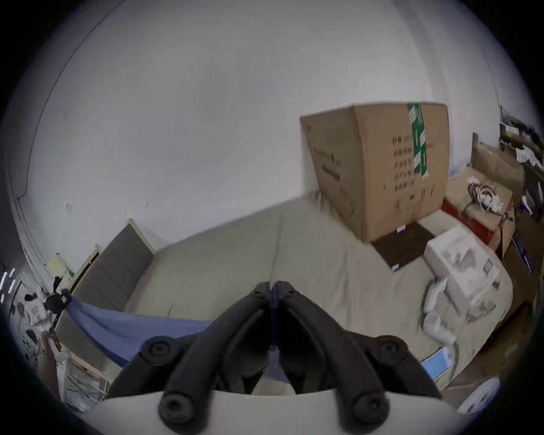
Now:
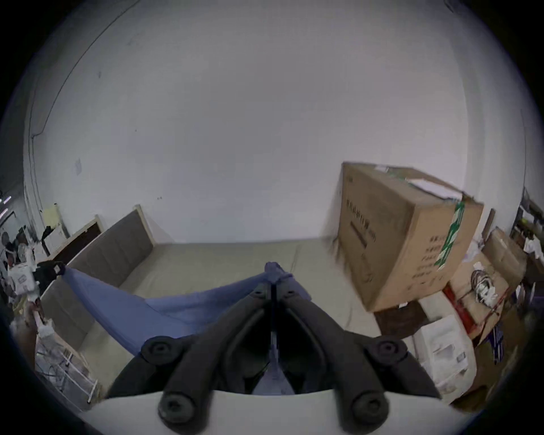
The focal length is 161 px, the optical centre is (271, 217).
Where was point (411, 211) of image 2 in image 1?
[353, 113]
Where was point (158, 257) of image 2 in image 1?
[157, 263]
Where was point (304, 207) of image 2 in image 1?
[277, 169]
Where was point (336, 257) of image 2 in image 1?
[321, 206]
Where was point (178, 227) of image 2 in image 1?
[170, 227]
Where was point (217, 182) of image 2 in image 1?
[191, 171]
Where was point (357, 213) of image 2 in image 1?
[324, 154]
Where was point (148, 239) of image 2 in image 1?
[147, 248]
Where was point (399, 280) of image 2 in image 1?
[383, 198]
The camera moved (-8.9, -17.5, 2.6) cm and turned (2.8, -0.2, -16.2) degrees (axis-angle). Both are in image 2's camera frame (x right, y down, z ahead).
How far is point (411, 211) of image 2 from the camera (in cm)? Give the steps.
In image 1: (353, 113)
Lens distortion: too large to triangulate
Depth by eye ≈ 34.1 cm
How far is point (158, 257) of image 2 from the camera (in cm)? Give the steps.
In image 1: (157, 263)
Lens distortion: too large to triangulate
Depth by eye ≈ 101.7 cm
